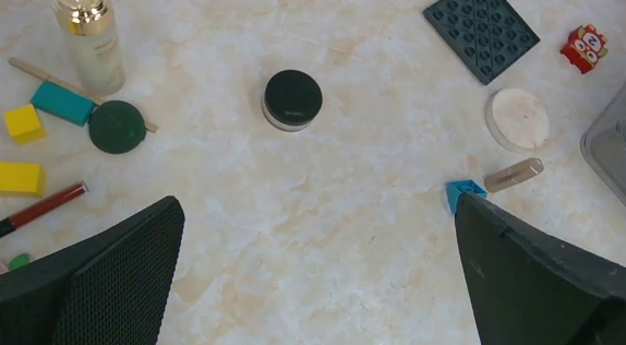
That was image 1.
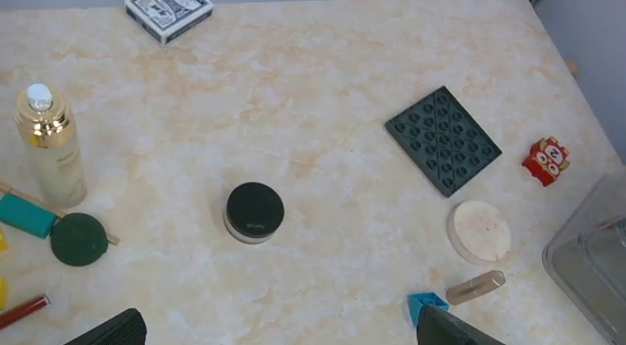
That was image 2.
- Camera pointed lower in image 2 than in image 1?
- no
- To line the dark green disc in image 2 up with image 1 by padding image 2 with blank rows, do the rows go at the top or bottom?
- bottom
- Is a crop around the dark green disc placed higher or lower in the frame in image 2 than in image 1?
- lower
